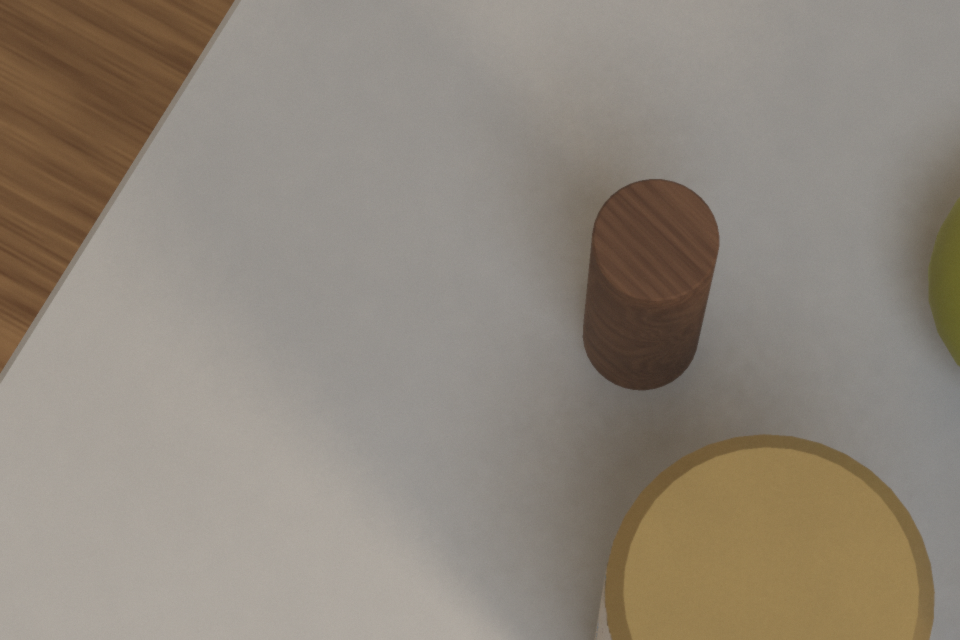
The surface at column 737, row 621 lies at a distance from the cylinder at column 648, row 283 of about 9 centimeters.
The surface at column 76, row 289 lies at a distance from the surface at column 681, row 280 of about 18 centimeters.
The surface at column 328, row 53 lies at a distance from the surface at column 946, row 97 of about 16 centimeters.
The surface at column 313, row 22 lies at a distance from the surface at column 679, row 234 of about 15 centimeters.
The estimated depth of the surface at column 313, row 22 from the camera is 94 centimeters.
Between the surface at column 946, row 97 and the surface at column 737, row 621, the nearer to the camera turns out to be the surface at column 737, row 621.
